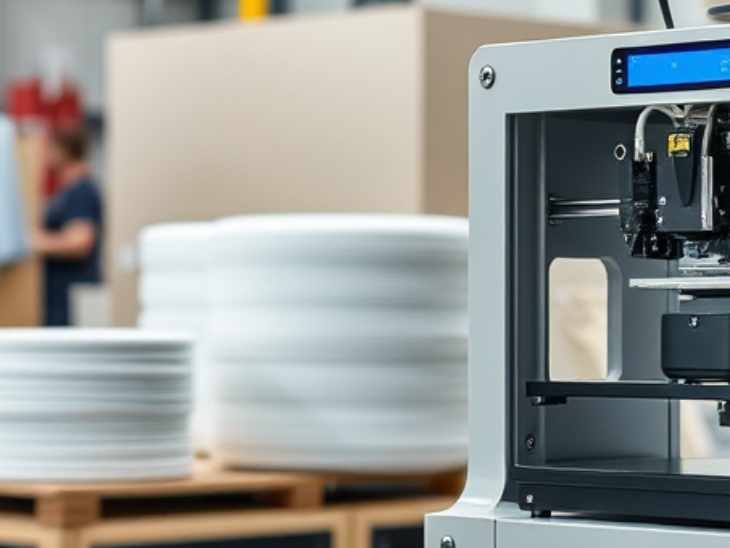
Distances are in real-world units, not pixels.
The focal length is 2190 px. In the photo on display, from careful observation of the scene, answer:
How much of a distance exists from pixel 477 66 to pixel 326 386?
87.9 inches

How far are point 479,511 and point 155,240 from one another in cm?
294

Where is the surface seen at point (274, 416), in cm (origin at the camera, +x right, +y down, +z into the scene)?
(-17, 26, 406)

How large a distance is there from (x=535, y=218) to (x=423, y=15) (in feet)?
10.4

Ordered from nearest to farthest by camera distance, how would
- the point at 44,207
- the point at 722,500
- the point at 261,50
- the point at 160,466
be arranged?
the point at 722,500 < the point at 160,466 < the point at 261,50 < the point at 44,207

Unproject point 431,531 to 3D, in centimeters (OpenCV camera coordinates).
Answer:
(5, 21, 178)

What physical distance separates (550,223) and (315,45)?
345 centimetres

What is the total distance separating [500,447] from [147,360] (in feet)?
7.01

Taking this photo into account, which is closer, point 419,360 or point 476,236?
point 476,236

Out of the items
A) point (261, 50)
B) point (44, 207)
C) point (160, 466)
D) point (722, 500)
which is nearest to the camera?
point (722, 500)

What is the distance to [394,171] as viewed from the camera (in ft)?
16.5

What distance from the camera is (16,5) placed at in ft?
47.4

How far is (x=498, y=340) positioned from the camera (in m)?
1.78

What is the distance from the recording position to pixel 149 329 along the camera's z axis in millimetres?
4562

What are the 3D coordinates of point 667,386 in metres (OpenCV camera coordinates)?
(0.23, 0.09, 1.66)

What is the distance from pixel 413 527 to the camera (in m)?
4.36

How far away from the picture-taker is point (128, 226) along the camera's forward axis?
19.8ft

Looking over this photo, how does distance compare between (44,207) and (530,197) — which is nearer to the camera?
(530,197)

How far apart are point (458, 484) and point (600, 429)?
267 centimetres

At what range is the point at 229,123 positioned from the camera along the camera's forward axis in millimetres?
5525

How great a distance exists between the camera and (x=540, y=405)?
1785 millimetres

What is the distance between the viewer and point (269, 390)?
4055 millimetres

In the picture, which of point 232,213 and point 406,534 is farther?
point 232,213
